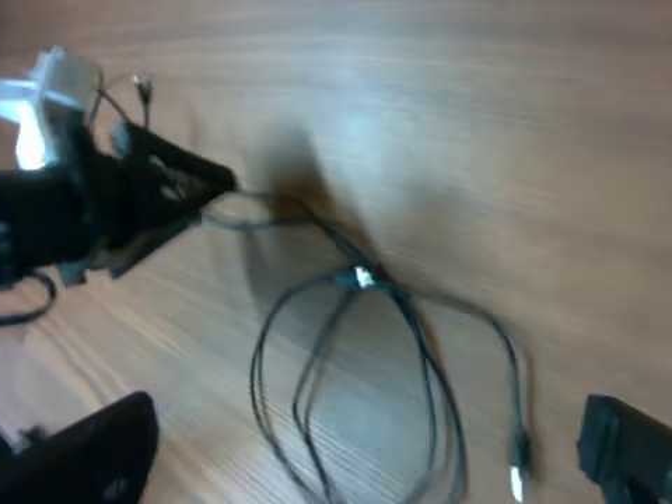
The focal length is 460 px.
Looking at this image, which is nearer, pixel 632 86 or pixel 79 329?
pixel 632 86

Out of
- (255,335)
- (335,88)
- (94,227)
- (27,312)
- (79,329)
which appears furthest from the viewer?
(27,312)

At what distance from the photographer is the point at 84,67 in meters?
0.294

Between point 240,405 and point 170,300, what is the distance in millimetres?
127

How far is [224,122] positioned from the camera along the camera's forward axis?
406mm

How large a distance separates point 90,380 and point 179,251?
0.695 ft

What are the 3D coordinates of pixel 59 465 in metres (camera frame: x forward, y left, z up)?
(0.070, 0.040, -0.031)

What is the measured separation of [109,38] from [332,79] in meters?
0.334

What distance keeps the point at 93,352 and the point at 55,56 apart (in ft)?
1.140

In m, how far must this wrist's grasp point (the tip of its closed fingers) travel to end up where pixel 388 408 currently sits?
0.217

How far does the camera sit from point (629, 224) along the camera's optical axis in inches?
8.57

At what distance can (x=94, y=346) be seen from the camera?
1.721 ft

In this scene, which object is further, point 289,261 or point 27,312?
point 27,312

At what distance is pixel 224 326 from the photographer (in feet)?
1.304

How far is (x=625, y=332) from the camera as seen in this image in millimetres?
217

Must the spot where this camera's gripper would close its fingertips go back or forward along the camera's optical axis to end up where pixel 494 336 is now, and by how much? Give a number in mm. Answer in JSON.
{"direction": "forward", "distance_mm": 163}

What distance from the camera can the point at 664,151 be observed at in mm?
209

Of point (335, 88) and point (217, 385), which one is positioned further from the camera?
point (217, 385)

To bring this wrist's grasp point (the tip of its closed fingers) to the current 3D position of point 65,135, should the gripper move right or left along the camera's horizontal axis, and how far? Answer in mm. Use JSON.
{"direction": "left", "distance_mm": 151}

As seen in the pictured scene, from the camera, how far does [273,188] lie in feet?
1.207

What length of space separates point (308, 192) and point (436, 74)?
0.407ft

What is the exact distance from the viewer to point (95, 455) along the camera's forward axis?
0.078 metres

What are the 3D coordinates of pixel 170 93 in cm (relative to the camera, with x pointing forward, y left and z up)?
(45.6, 16.0, 15.5)

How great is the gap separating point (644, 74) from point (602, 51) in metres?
0.026

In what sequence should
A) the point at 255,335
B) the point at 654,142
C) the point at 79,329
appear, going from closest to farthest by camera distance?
the point at 654,142 < the point at 255,335 < the point at 79,329

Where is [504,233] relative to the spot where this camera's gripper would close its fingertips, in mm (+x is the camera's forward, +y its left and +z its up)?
(162, -90, 45)

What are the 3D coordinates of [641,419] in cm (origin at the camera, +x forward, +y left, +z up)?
(7.6, -5.4, -3.0)
